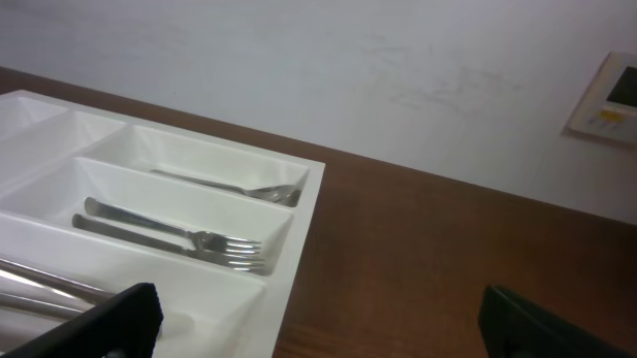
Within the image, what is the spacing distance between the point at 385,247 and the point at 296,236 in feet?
0.46

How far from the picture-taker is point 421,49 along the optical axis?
0.53 meters

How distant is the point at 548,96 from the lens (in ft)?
1.76

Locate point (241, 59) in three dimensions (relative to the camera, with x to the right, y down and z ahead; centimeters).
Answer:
(-13.4, -20.7, 57.7)

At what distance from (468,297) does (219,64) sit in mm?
520

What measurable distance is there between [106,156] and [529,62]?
61.8 cm

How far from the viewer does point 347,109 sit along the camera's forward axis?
592 millimetres

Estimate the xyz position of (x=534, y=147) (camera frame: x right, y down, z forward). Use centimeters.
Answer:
(37.3, -5.5, 57.6)

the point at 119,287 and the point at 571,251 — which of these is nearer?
the point at 119,287

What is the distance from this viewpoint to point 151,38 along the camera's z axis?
0.58 meters

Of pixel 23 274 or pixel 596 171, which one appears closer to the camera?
pixel 23 274

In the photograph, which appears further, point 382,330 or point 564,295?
point 564,295

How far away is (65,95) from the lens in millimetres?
583

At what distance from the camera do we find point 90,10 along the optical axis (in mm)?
571

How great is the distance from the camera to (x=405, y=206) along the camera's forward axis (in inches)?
19.52

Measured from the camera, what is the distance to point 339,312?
0.31 m

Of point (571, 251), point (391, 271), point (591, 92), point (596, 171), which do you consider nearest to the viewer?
point (391, 271)

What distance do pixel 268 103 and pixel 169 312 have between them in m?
0.42

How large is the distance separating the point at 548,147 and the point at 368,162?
309mm

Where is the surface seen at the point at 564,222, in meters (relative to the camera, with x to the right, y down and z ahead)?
(0.409, 0.072, 0.556)

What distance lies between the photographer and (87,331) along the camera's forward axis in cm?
6.6

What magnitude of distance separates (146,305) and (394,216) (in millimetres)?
408

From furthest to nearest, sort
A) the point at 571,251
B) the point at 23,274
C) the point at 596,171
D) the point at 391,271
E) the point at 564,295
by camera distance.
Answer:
the point at 596,171, the point at 571,251, the point at 564,295, the point at 391,271, the point at 23,274
